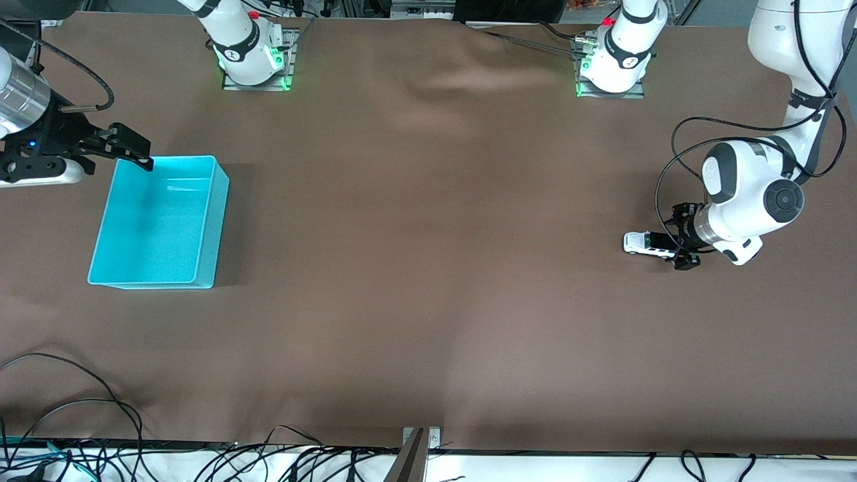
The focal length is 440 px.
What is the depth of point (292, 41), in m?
1.292
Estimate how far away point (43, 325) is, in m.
1.038
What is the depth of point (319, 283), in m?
1.067
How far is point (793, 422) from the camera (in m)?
0.974
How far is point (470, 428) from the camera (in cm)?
96.8
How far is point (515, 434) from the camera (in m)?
0.961
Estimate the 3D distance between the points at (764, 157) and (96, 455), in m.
1.439
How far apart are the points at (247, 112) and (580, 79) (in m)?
0.956
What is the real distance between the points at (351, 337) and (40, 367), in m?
0.723
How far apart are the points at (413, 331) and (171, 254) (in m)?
0.635
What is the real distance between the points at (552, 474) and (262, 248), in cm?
85.2
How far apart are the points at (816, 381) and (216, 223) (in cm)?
146.9
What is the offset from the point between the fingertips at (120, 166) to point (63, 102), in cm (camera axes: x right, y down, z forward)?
3.1, -5.5, -14.2
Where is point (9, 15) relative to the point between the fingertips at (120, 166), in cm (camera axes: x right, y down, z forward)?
5.2, -11.4, -23.4
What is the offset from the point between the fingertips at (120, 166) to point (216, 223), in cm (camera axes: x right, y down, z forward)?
-4.7, 7.4, 40.6
